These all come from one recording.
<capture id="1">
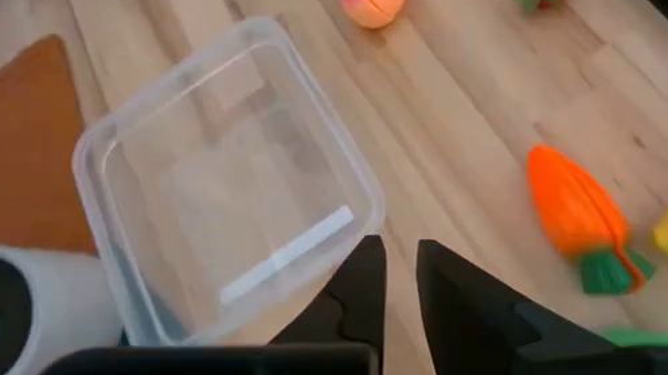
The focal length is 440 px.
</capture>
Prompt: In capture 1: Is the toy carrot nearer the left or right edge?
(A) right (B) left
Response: A

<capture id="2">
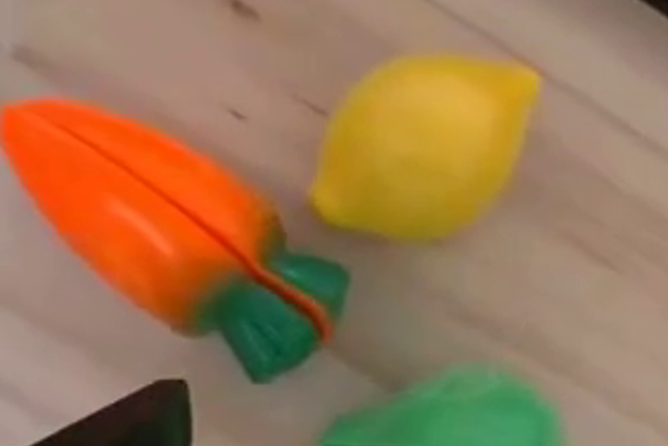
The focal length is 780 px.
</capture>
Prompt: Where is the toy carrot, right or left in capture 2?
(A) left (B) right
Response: A

